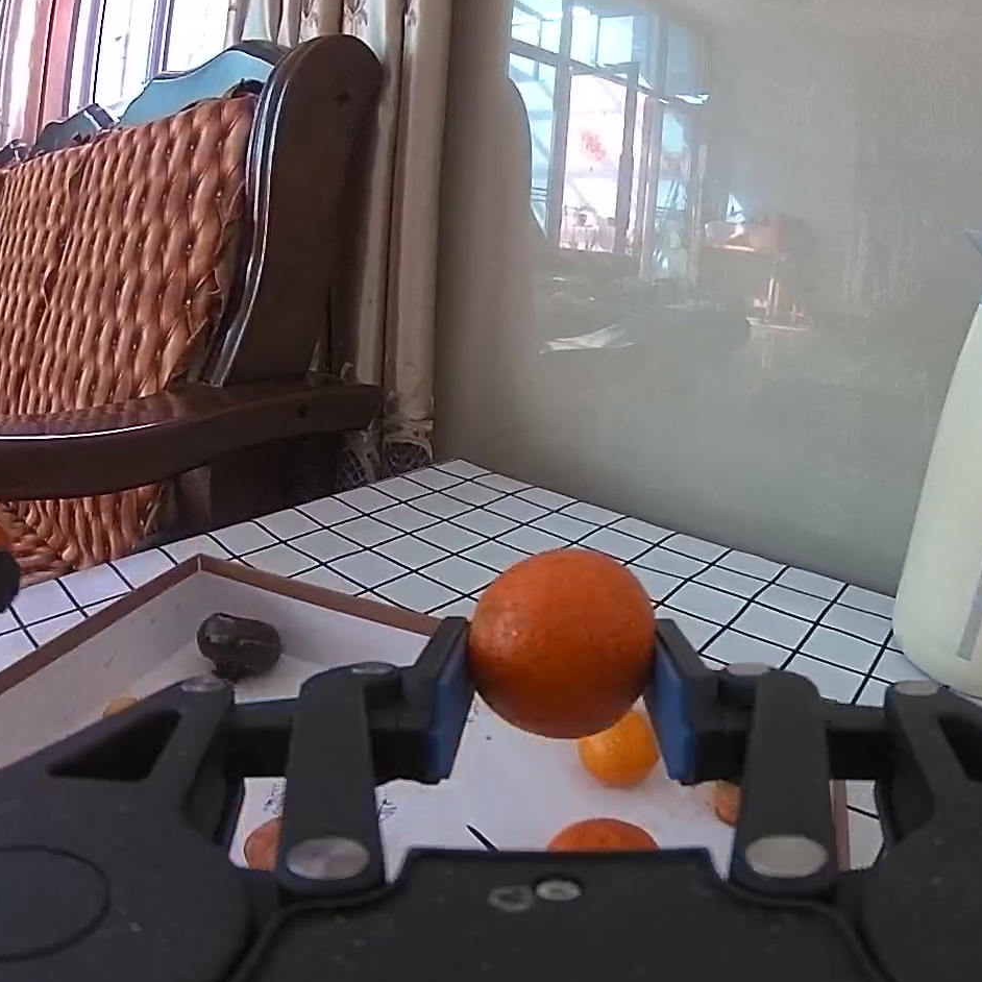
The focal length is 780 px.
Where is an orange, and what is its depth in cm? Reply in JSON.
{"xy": [564, 627], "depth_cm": 12.4}
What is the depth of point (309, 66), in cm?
61.8
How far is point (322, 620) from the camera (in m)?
0.369
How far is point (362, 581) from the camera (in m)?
0.486
